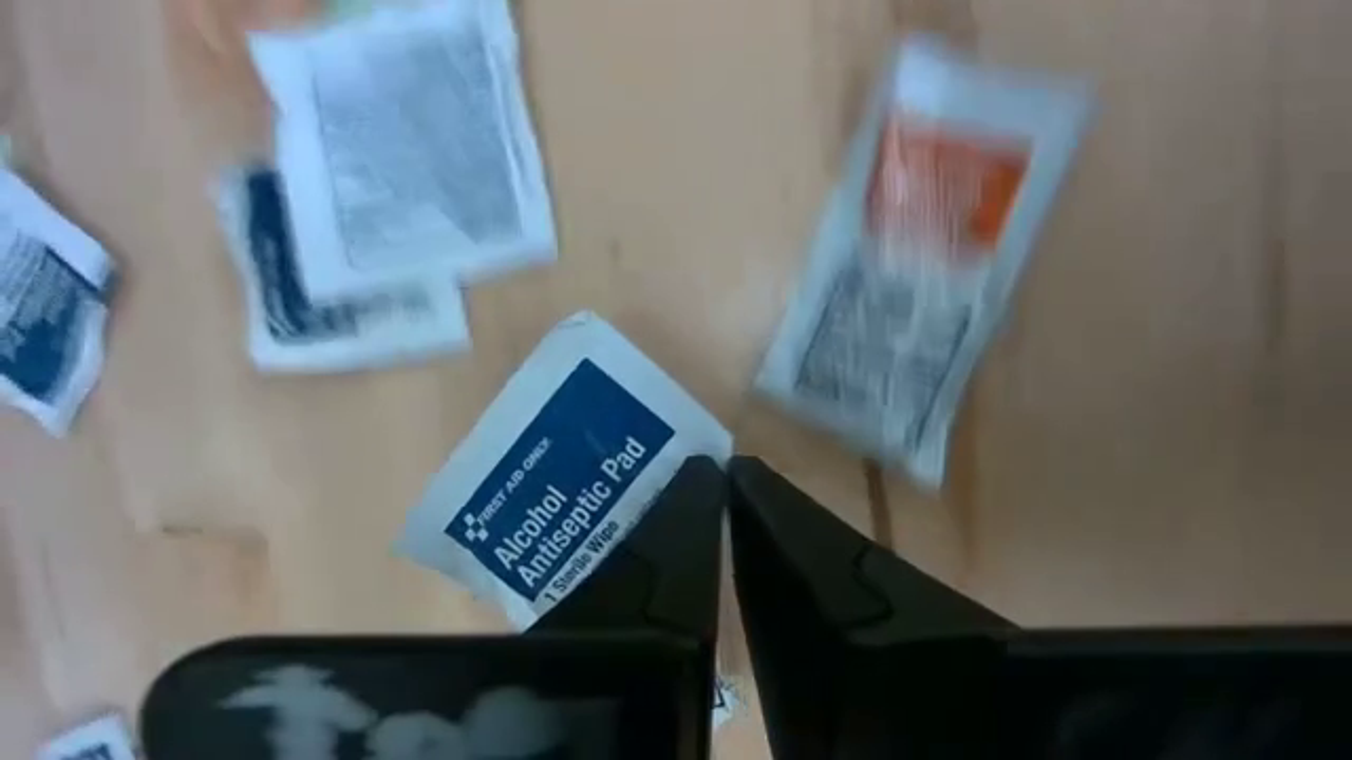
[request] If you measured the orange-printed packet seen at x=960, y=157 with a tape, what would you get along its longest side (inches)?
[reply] 2.4 in
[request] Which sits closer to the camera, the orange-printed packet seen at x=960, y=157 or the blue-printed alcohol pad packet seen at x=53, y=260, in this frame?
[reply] The orange-printed packet
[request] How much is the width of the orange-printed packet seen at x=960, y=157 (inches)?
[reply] 1.2 in
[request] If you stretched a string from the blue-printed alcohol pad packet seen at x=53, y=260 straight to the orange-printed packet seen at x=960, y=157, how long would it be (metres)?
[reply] 0.203 m
